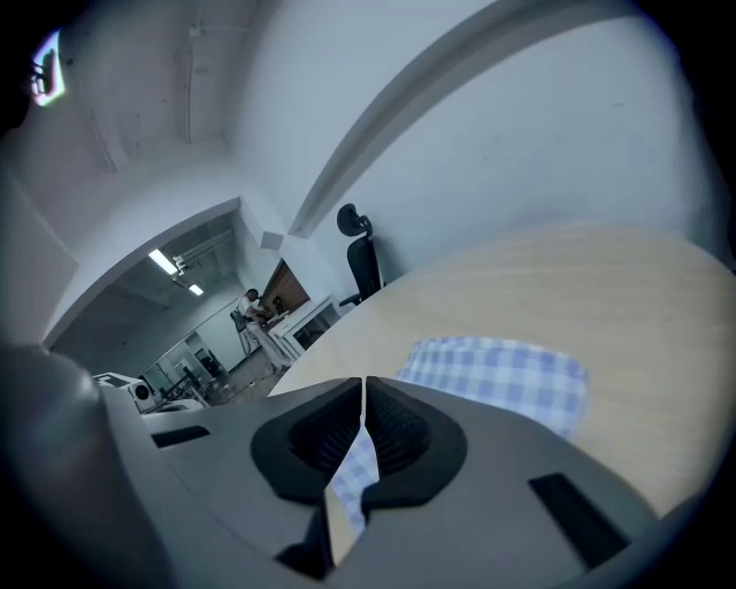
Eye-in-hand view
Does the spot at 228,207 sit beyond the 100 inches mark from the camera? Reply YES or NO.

NO.

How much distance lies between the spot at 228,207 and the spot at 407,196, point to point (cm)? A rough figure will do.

185 centimeters.

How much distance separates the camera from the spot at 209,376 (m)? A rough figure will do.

4.10 meters.

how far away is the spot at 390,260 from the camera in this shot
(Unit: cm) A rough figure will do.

122 centimeters.

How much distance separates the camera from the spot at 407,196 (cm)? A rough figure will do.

88 centimeters.

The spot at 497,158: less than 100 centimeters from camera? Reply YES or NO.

YES.

